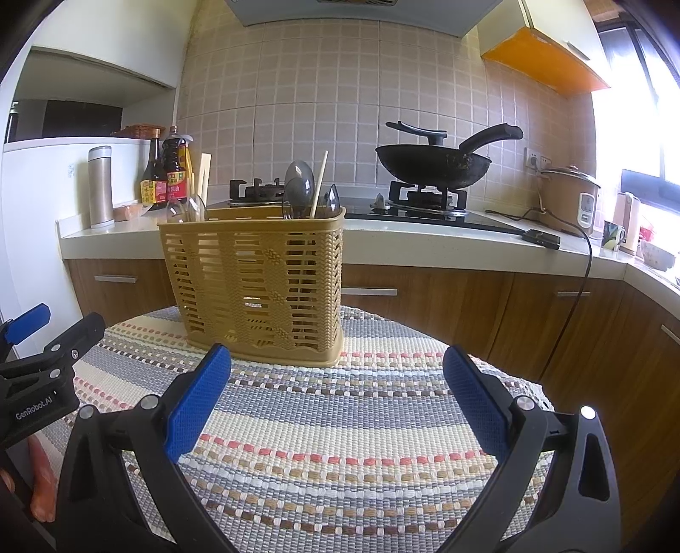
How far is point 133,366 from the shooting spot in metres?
0.217

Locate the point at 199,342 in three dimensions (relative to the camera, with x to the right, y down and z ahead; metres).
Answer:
(-0.162, 0.077, 0.265)

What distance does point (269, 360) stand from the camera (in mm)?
251

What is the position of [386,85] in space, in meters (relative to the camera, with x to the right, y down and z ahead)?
(0.175, -0.694, 0.754)

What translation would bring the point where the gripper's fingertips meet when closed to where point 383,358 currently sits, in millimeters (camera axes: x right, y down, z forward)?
(45, 49, 132)

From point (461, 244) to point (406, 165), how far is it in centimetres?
29.7

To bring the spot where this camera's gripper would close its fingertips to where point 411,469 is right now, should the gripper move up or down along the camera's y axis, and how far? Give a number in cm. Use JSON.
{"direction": "down", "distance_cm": 10.1}

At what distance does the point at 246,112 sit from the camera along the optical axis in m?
0.788

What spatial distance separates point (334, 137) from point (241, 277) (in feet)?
2.594

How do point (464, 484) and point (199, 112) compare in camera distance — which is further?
point (199, 112)

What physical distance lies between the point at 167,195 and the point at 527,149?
1408mm

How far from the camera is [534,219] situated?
0.802 meters

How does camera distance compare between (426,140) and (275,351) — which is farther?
(426,140)

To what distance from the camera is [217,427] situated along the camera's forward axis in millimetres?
172

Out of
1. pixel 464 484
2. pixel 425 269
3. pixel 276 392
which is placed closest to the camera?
pixel 464 484

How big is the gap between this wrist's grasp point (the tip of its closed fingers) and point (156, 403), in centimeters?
9.1

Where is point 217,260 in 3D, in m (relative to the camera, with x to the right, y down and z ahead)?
(-0.108, -0.014, 0.214)

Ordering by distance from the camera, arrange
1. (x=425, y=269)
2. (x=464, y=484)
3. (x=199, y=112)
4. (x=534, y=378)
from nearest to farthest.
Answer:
(x=464, y=484)
(x=425, y=269)
(x=534, y=378)
(x=199, y=112)

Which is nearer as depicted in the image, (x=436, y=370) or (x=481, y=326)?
(x=436, y=370)

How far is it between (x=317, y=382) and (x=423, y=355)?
0.385 feet

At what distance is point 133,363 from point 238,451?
0.179 meters

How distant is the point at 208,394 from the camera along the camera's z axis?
81 millimetres

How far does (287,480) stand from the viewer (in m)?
0.136

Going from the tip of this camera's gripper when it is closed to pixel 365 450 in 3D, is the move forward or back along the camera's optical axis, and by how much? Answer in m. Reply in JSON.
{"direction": "forward", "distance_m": 0.033}

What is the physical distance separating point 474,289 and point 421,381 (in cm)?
24.4

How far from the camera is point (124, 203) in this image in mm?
587

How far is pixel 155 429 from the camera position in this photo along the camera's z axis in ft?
0.162
